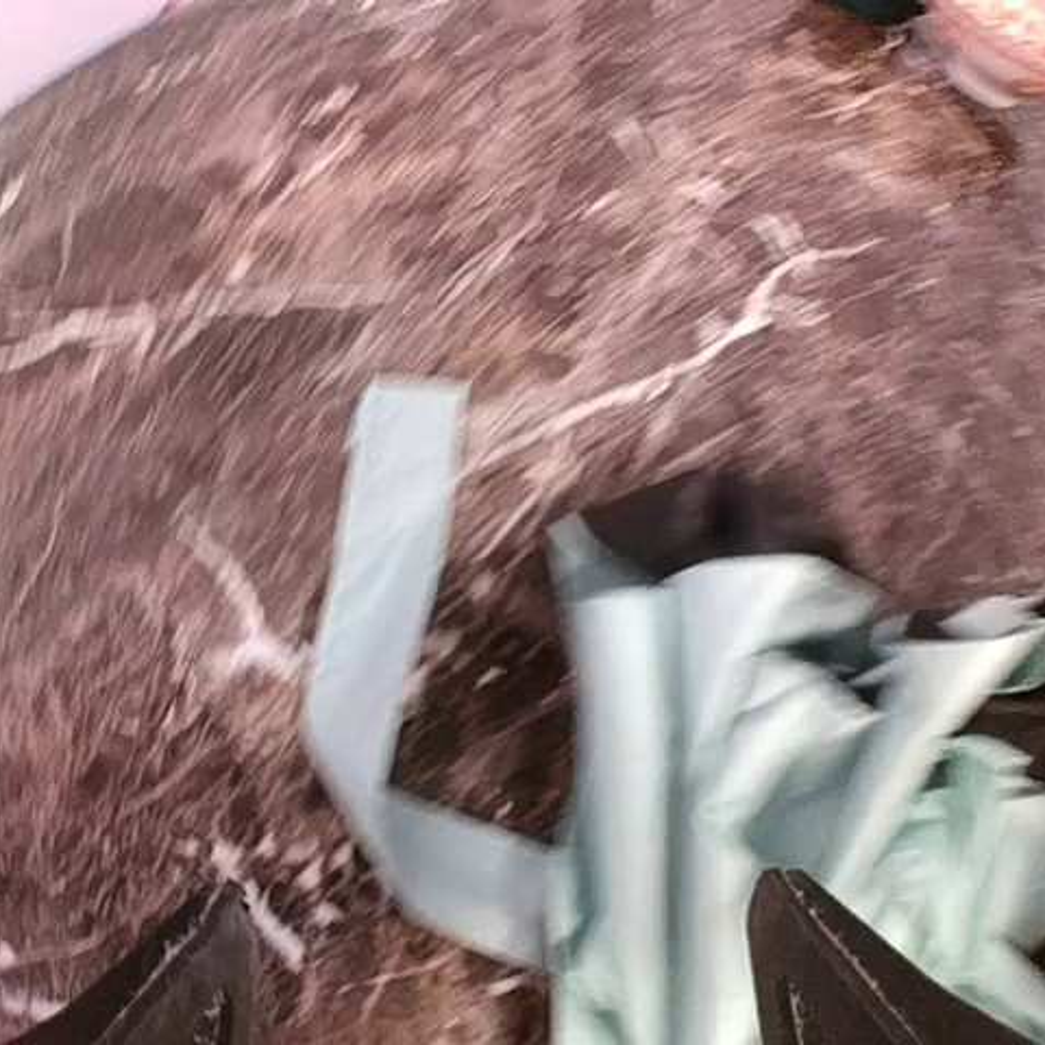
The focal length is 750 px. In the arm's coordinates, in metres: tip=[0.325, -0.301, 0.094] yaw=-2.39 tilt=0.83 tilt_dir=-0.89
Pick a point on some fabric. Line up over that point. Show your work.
Fabric: pixel (765, 728)
Where the gripper would land: (479, 883)
Error right in the picture ≈ 0.062 m
Error up in the picture ≈ 0.033 m
Picture right, in the arm's axes = (cos(yaw), sin(yaw)) = (cos(-2.39), sin(-2.39)) = (-0.731, -0.683)
Picture up, in the arm's axes = (-sin(yaw), cos(yaw)) = (0.683, -0.731)
Move = error right × picture right + error up × picture up = 0.062 × (-0.731, -0.683) + 0.033 × (0.683, -0.731) = (-0.023, -0.066) m
Goal = tip + move = (0.325, -0.301) + (-0.023, -0.066) = (0.302, -0.367) m
Length of the move = √((-0.023)² + (-0.066)²) = 0.070 m
Lined up before moving (within 0.02 m)? 0.070 ≥ 0.02, so no
